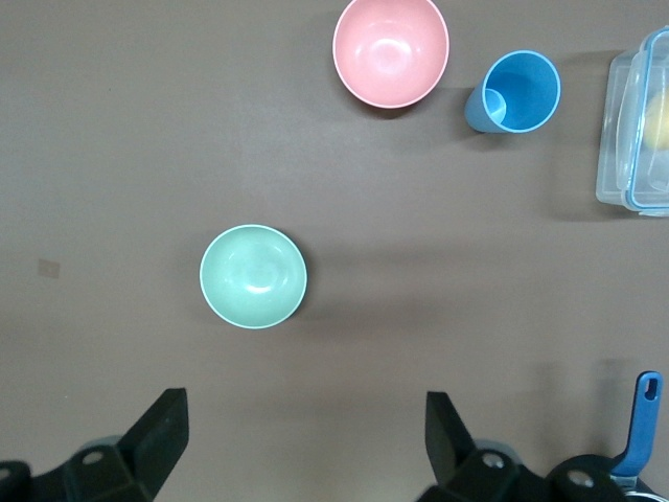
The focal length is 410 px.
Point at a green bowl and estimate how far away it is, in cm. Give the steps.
Pixel: (252, 269)
Edges: (200, 277), (306, 277)
Size in the image = 306 - 200 = 106 px
True size ~ 13.5 cm
Distance from the camera = focal length * true size / size in the image = 410 * 13.5 / 106 = 52.2 cm
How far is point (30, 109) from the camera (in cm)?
52.3
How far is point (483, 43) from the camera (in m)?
0.514
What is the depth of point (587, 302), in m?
0.572
